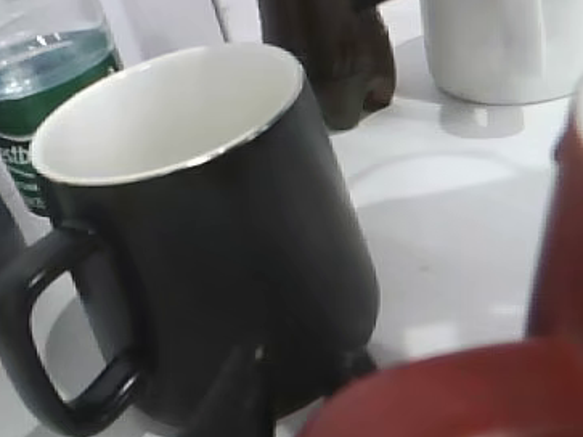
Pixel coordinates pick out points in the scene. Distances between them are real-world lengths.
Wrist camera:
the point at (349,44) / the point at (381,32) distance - 19 mm
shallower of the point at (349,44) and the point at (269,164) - the point at (269,164)
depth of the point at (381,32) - 353 mm
